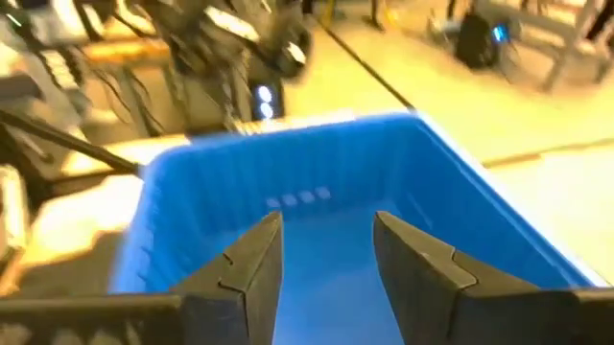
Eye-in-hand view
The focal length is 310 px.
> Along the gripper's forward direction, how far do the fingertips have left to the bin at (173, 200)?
318 mm
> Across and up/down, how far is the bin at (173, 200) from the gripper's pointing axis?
Left by 205 mm / down by 146 mm
